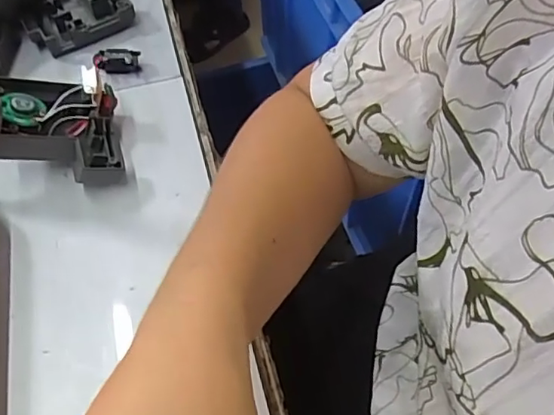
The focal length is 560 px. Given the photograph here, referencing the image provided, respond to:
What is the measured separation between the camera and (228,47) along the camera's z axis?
1704mm

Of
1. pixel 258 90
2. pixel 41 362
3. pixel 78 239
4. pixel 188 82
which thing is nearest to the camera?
pixel 41 362

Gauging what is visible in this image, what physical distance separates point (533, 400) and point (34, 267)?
275mm

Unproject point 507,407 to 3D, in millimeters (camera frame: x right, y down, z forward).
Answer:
(90, 78, 218)

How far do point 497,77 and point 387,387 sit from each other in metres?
0.211

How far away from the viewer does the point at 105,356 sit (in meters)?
0.308

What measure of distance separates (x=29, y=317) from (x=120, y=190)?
0.328 feet

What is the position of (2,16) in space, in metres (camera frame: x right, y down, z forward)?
(-0.216, -0.151, 0.440)

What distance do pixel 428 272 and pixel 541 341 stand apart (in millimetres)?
86

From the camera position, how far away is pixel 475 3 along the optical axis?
213mm

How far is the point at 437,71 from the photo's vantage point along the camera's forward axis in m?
0.248

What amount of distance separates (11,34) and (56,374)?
292mm

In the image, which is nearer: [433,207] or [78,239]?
[433,207]

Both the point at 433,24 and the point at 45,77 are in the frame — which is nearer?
the point at 433,24

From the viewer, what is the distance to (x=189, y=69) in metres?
0.451

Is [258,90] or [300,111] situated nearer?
[300,111]

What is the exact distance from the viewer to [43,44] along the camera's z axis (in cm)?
44.5

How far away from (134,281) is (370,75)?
7.09 inches

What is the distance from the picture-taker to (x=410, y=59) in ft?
0.856

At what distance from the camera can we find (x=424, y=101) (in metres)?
0.255

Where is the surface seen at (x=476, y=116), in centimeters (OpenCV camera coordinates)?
(8.6, -3.9, 24.0)

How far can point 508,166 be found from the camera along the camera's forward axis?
21.9 cm

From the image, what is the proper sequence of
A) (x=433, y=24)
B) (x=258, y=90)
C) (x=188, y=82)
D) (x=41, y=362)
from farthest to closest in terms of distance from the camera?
(x=258, y=90), (x=188, y=82), (x=41, y=362), (x=433, y=24)
